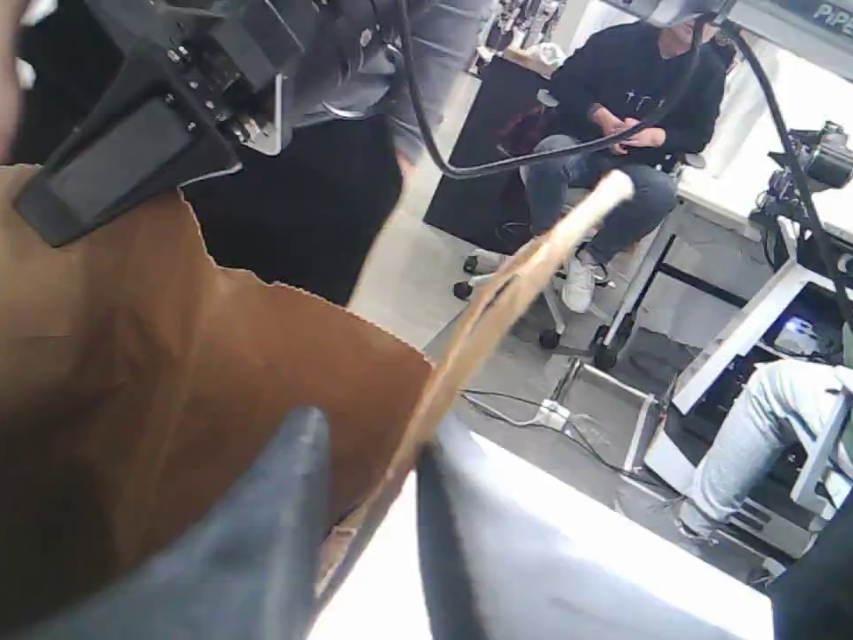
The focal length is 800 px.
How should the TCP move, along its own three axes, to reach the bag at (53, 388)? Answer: Left by 11.2cm; down by 6.7cm; forward by 15.3cm
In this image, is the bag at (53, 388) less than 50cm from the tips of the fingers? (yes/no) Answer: Yes
